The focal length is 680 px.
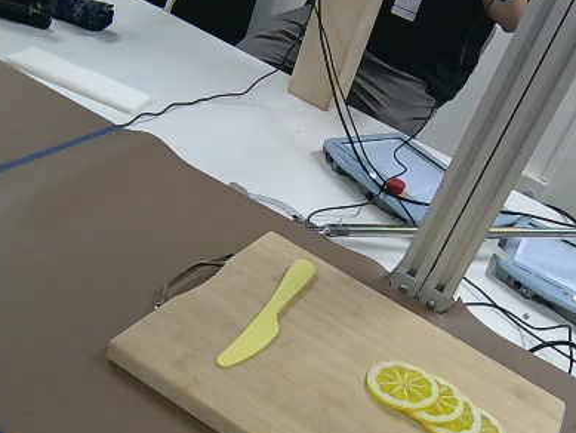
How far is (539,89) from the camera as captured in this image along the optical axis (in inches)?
22.41

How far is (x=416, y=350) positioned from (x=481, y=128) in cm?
20.5

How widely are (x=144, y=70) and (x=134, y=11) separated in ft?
0.98

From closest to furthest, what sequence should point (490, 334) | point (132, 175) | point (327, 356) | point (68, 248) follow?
point (327, 356) < point (68, 248) < point (490, 334) < point (132, 175)

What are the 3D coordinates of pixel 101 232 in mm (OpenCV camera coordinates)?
(-170, 15, 642)

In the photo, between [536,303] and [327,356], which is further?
[536,303]

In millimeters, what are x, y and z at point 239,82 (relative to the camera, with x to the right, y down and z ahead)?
(-92, -255, 1342)

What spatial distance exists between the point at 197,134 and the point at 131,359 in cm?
64.6

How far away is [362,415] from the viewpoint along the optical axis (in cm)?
51.2

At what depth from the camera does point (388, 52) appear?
5.315 ft

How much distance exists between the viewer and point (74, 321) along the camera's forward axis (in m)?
0.54

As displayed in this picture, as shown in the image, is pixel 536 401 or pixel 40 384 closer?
pixel 40 384

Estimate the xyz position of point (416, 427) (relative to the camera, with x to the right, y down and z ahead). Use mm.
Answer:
(100, 164, 518)

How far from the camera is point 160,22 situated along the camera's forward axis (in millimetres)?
1476

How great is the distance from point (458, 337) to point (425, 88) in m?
1.07

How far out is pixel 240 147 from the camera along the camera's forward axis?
1106 mm

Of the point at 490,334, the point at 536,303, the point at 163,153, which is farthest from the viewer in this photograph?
the point at 536,303

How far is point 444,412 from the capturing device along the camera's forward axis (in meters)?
0.53

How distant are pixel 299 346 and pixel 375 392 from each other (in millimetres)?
73

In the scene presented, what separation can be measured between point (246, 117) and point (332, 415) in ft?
2.57

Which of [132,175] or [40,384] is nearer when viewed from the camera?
[40,384]

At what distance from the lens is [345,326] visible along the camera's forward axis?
23.52 inches

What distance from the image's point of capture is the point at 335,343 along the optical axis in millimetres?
574
